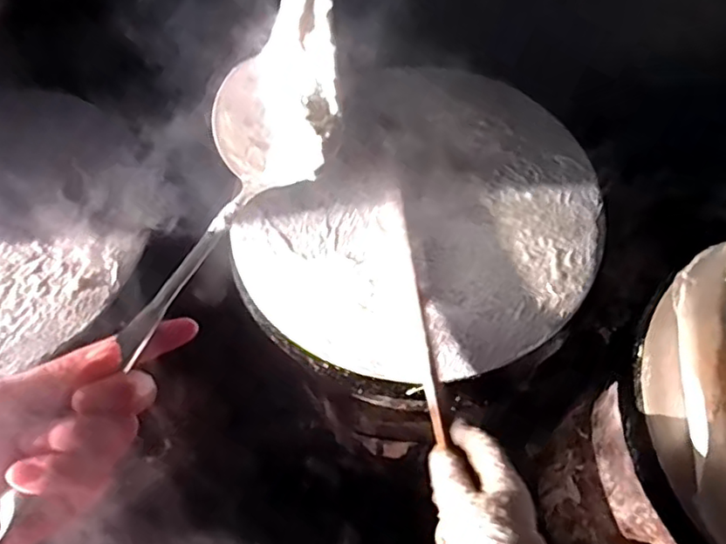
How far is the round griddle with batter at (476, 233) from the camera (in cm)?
63.1
